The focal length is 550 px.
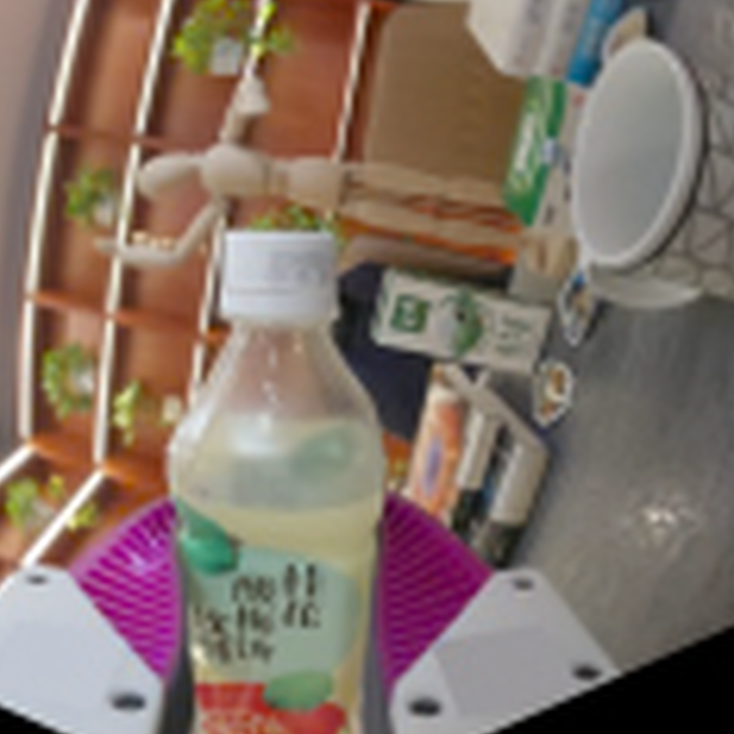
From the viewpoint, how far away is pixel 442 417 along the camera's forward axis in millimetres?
491

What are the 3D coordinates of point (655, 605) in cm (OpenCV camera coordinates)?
(14.3, 12.0, 21.6)

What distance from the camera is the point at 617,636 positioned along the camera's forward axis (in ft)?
0.772

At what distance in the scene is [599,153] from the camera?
0.598 feet

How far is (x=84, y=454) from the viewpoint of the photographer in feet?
8.563

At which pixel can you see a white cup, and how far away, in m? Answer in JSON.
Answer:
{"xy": [649, 153], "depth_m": 0.174}

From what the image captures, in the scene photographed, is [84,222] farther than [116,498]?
No

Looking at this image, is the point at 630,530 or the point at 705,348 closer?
the point at 705,348

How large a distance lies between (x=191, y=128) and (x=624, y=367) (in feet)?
7.853

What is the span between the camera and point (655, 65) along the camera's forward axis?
14.2 centimetres

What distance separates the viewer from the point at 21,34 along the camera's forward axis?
171.6 cm

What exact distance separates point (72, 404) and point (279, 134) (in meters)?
1.660

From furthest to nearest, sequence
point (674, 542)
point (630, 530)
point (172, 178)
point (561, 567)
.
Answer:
point (172, 178) > point (561, 567) > point (630, 530) > point (674, 542)

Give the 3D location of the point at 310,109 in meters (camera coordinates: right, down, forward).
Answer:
(-0.228, -1.131, 2.229)

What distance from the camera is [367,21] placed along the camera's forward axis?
210.6 cm

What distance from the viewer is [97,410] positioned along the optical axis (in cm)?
250.0

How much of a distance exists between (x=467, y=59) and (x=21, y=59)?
2075 millimetres

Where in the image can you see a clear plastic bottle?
[272,473]

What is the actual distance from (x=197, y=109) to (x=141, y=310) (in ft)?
3.275
